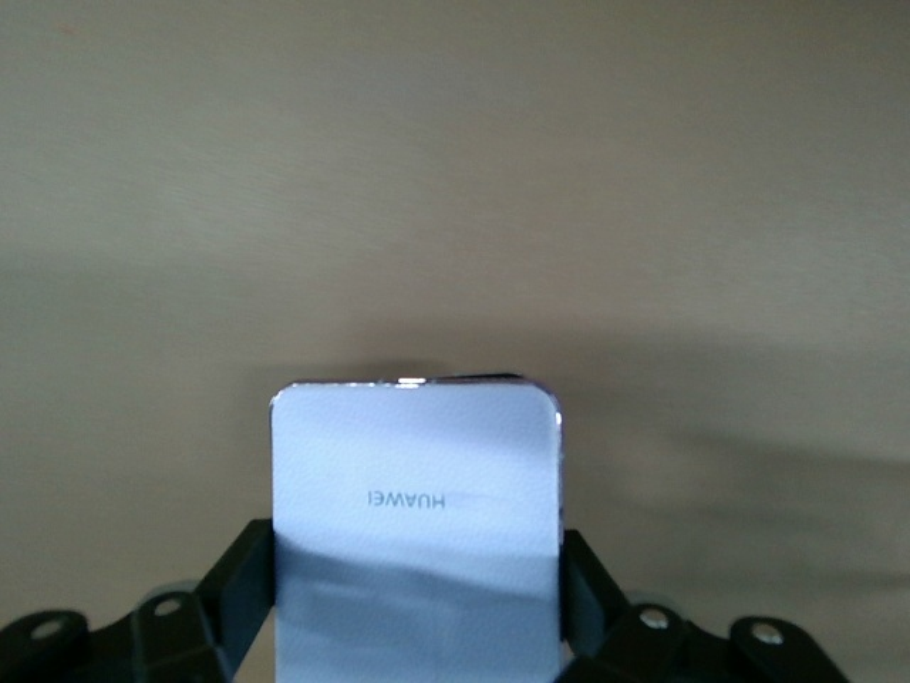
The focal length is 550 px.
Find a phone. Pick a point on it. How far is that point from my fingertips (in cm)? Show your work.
Where the fingertips would meet: at (422, 544), depth ≈ 16.4 cm
Phone: at (418, 487), depth ≈ 13.2 cm
Ahead = object depth − fingertip depth = 13.2 − 16.4 = -3.2 cm
Right of the fingertips ≈ 0.1 cm
Down from the fingertips ≈ -2.5 cm
Straight-line distance = √(ahead² + right² + down²) = √((-3.2)² + 0.1² + (-2.5)²) = 4.1 cm
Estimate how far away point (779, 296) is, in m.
0.18
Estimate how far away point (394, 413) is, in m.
0.13
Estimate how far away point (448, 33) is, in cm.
16.9
